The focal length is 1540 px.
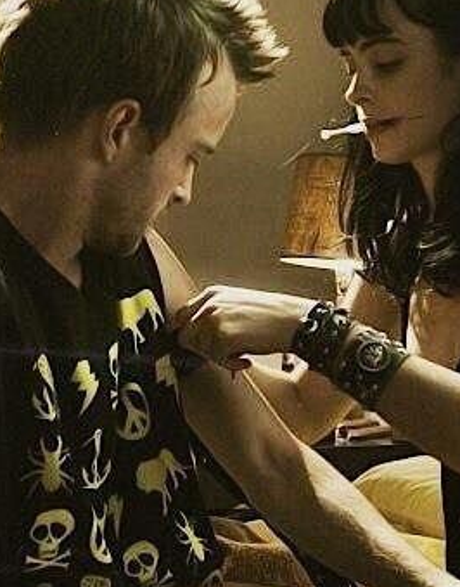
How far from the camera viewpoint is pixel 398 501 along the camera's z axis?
2755 millimetres

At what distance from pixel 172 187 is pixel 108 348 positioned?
0.16 meters

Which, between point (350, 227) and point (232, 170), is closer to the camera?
point (350, 227)

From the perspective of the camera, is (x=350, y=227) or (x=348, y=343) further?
(x=350, y=227)

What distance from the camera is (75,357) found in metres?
1.31

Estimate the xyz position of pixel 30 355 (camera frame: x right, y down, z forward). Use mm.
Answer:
(-165, 51, 1268)

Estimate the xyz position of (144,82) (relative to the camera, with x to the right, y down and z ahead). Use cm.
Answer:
(-7, -18, 134)

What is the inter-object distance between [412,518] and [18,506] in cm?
154

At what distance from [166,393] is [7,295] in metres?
0.22

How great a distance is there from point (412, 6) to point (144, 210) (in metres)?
0.48

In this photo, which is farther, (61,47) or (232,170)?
(232,170)

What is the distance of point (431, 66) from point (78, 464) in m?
0.67

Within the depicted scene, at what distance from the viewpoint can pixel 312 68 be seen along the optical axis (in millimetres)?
4314

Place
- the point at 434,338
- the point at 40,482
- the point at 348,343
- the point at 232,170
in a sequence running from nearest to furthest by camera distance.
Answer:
the point at 40,482, the point at 348,343, the point at 434,338, the point at 232,170

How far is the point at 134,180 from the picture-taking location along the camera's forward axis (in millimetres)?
1369

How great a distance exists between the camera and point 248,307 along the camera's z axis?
147 centimetres

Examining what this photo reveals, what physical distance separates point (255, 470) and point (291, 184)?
2640 mm

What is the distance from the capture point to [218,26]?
4.59 ft

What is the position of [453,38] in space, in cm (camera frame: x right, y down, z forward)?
(24, -28, 169)

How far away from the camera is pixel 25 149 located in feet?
4.36

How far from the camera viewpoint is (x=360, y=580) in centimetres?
153

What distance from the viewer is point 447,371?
59.3 inches

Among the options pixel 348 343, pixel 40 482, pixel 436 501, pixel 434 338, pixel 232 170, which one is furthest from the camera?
pixel 232 170
